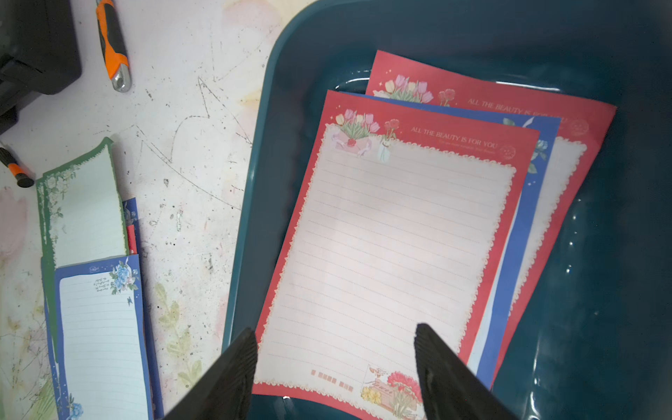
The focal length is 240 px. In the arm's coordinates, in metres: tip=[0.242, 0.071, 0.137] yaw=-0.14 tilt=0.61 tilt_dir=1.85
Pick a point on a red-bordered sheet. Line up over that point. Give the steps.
Red-bordered sheet: at (411, 187)
Going straight down, the gripper lands at: (369, 280)
Error right in the picture ~ 0.036 m
Error up in the picture ~ 0.075 m
Picture right, in the arm's axes = (cos(yaw), sin(yaw)) = (cos(-0.14), sin(-0.14)) = (0.990, -0.140)
Picture up, in the arm's axes = (-sin(yaw), cos(yaw)) = (0.140, 0.990)
Move = error right * picture right + error up * picture up = 0.036 * (0.990, -0.140) + 0.075 * (0.140, 0.990) = (0.046, 0.069) m
New position = tip + move = (0.242, 0.071) + (0.046, 0.069) = (0.288, 0.140) m
Distance to move = sqrt(0.046**2 + 0.069**2) = 0.083 m
Lined up already (within 0.02 m)? 0.083 >= 0.02, so no
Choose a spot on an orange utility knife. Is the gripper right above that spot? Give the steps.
Orange utility knife: at (115, 56)
Going straight down, the gripper lands at: (369, 280)
Error right in the picture ~ -0.319 m
Error up in the picture ~ 0.242 m
Picture right, in the arm's axes = (cos(yaw), sin(yaw)) = (cos(-0.14), sin(-0.14)) = (0.990, -0.140)
Picture up, in the arm's axes = (-sin(yaw), cos(yaw)) = (0.140, 0.990)
Move = error right * picture right + error up * picture up = -0.319 * (0.990, -0.140) + 0.242 * (0.140, 0.990) = (-0.282, 0.284) m
New position = tip + move = (0.242, 0.071) + (-0.282, 0.284) = (-0.040, 0.355) m
Distance to move = sqrt((-0.282)**2 + 0.284**2) = 0.400 m
Lined up (within 0.02 m)? 0.400 >= 0.02, so no
